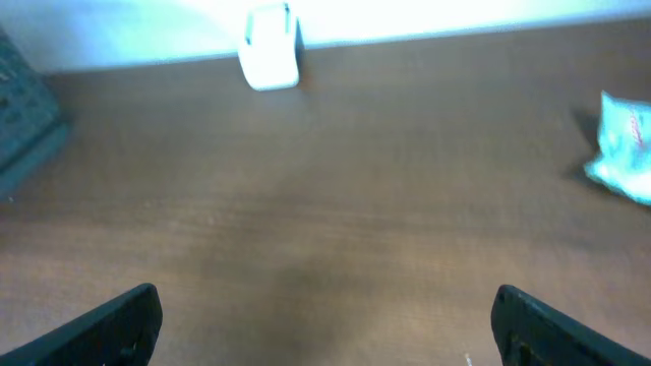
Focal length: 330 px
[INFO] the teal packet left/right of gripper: Right
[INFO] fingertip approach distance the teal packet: 7.8 inches
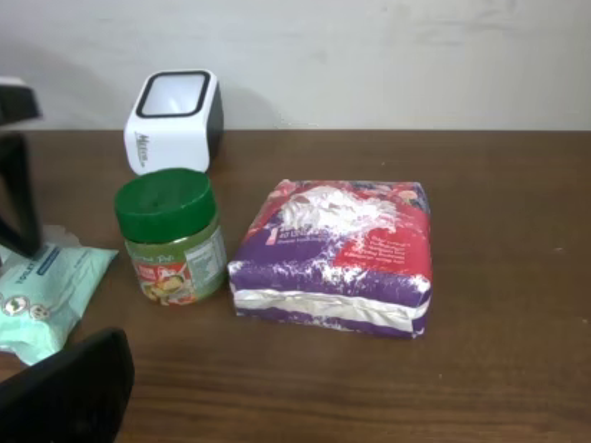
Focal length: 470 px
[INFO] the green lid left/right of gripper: Left
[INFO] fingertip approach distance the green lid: 8.1 inches
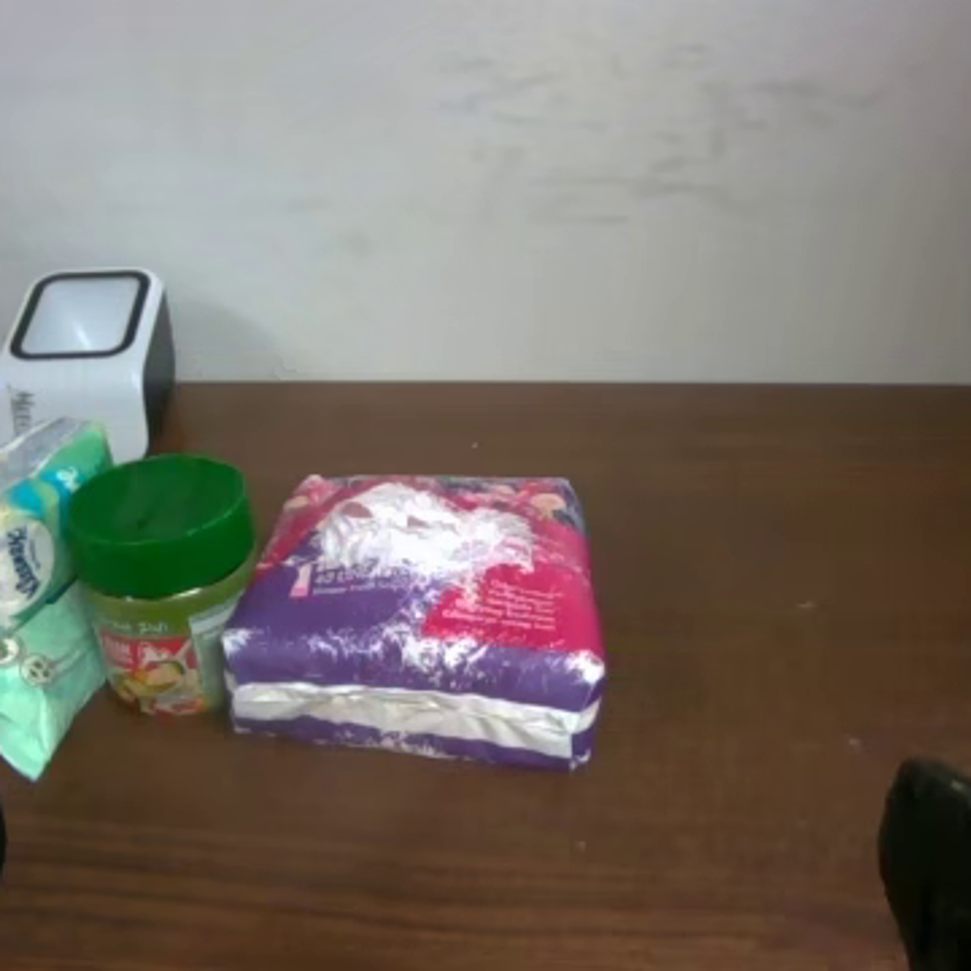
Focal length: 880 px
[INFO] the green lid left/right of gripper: Left
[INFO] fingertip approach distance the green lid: 7.9 inches
